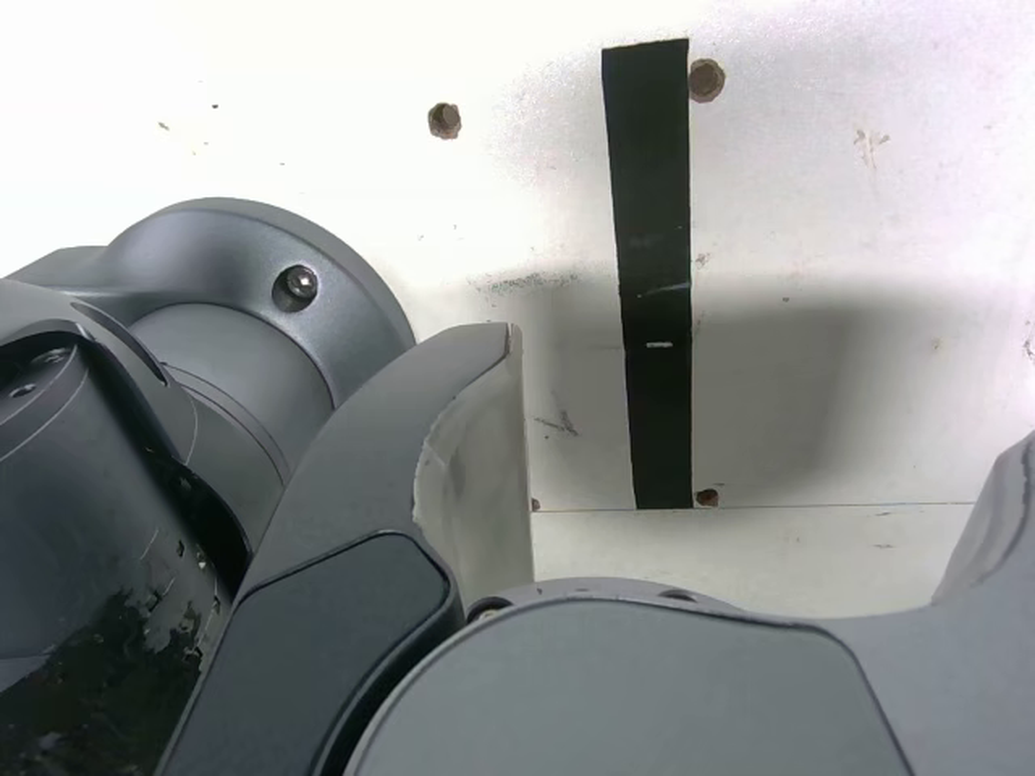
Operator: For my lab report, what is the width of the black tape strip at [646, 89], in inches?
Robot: About 0.8 inches.
